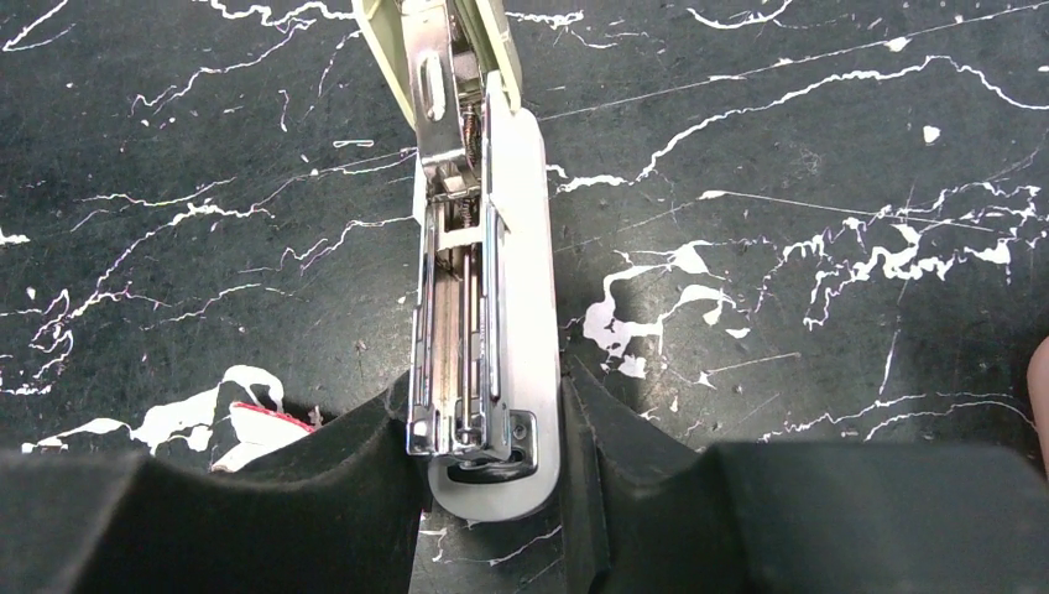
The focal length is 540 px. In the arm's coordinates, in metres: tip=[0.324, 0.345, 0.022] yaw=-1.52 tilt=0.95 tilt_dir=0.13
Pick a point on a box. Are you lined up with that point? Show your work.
Box: at (264, 427)
Spot straight below the gripper: (497, 365)
Gap right in the picture ≈ -0.068 m
Gap up in the picture ≈ -0.019 m
Picture right, in the arm's axes = (cos(yaw), sin(yaw)) = (cos(-1.52), sin(-1.52)) = (0.051, -0.999)
Picture up, in the arm's axes = (-sin(yaw), cos(yaw)) = (0.999, 0.051)
Move = gap right × picture right + gap up × picture up = -0.068 × (0.051, -0.999) + (-0.019) × (0.999, 0.051) = (-0.022, 0.067) m
Goal = tip + move = (0.324, 0.345) + (-0.022, 0.067) = (0.302, 0.412) m
Length of the move = √((-0.022)² + 0.067²) = 0.071 m
Lined up (within 0.02 m)? 0.071 ≥ 0.02, so no
